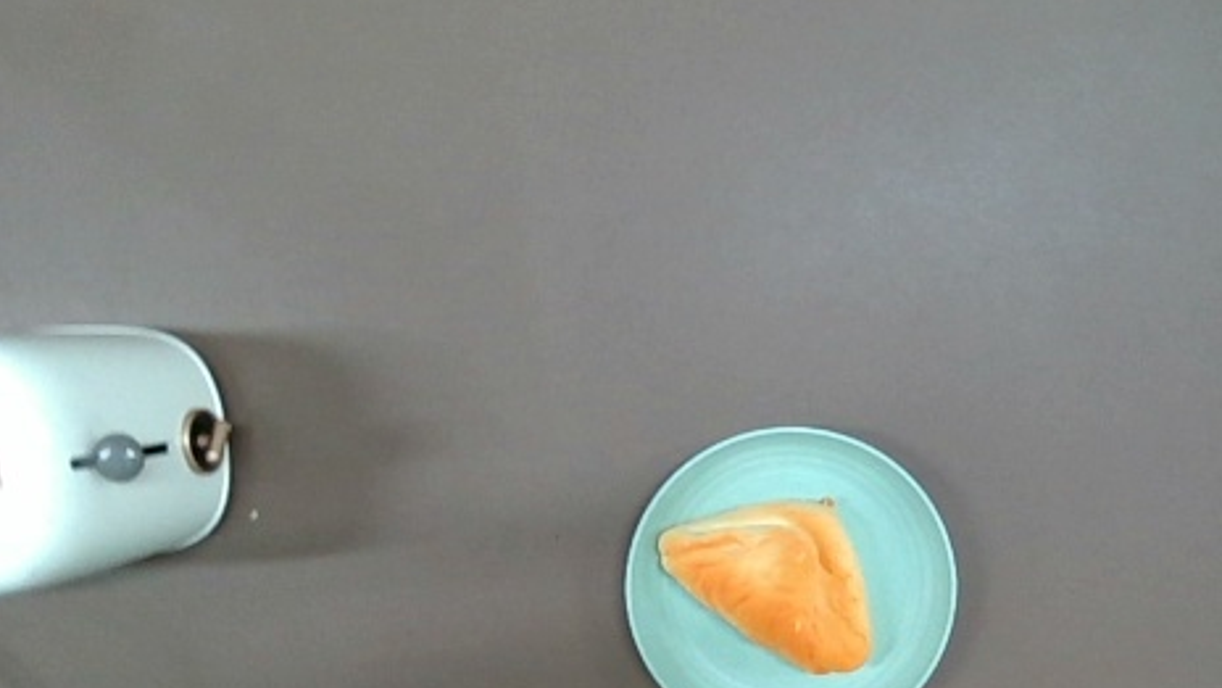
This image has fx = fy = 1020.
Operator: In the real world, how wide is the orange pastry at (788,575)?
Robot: around 9.5 cm
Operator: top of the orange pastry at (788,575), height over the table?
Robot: around 4.7 cm
